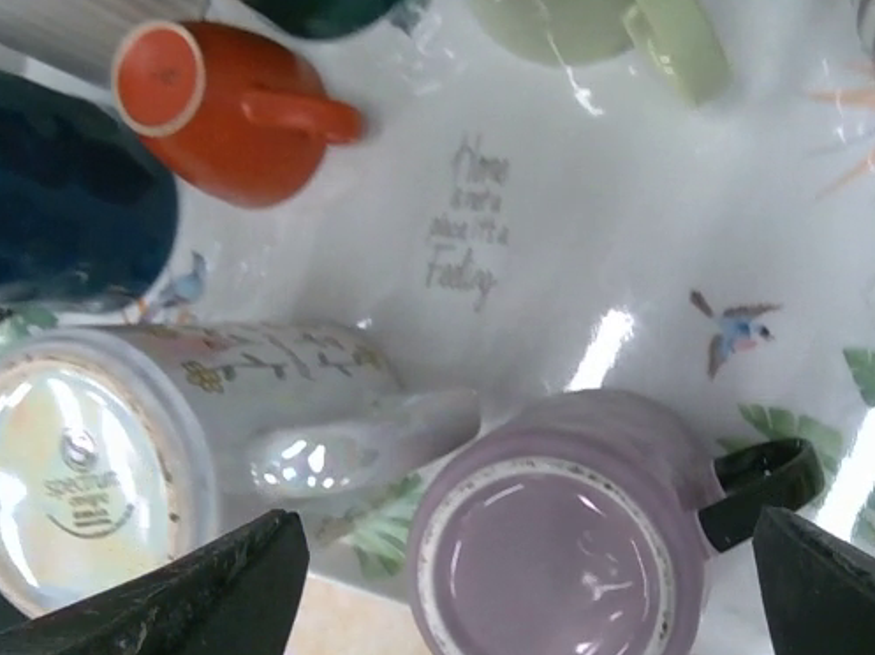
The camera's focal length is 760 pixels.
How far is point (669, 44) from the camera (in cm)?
21.6
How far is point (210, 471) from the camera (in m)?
0.19
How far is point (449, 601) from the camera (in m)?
0.21
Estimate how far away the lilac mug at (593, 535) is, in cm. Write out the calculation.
Real span ≈ 7.5 cm
Edges: (470, 444), (700, 615)
Apparent span = √((700 − 470)² + (615 − 444)²) = 287 px
Distance = focal length × real span ÷ apparent span = 760 × 7.5 ÷ 287 = 19.9 cm
